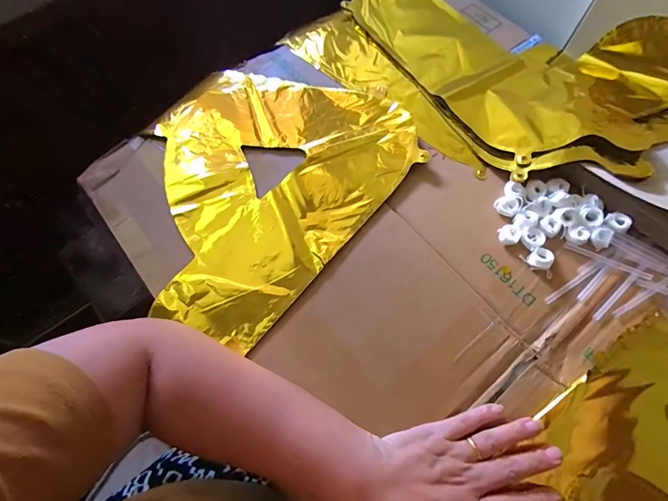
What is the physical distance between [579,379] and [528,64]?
1.250 feet

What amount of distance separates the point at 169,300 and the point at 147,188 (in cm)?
22.2

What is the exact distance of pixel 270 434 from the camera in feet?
0.869

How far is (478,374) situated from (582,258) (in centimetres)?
16.3

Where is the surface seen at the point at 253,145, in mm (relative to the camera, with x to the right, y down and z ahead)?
(-98, -127, 436)

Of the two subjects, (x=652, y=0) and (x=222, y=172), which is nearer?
(x=222, y=172)

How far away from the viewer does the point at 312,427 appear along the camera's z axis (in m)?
0.277

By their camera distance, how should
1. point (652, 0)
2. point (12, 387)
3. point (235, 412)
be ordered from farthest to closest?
point (652, 0)
point (235, 412)
point (12, 387)

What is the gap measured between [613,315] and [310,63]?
0.460m

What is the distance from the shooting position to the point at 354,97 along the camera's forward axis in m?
0.443

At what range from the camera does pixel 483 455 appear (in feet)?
0.939

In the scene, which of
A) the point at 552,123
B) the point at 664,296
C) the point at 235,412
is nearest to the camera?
the point at 235,412

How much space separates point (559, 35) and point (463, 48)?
275 millimetres

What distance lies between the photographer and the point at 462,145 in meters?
0.417

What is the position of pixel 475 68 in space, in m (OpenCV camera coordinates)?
(0.182, -0.234, 0.462)

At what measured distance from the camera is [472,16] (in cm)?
50.4

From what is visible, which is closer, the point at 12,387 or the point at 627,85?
the point at 12,387

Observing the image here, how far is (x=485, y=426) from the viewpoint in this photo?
0.300 m

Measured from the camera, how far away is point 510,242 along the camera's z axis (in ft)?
1.199

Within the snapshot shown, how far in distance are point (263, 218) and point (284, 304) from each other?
3.88 inches

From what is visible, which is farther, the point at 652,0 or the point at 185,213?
the point at 652,0

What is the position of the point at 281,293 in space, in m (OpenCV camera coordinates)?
(-0.054, 0.043, 0.365)

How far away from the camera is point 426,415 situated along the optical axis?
1.039 feet
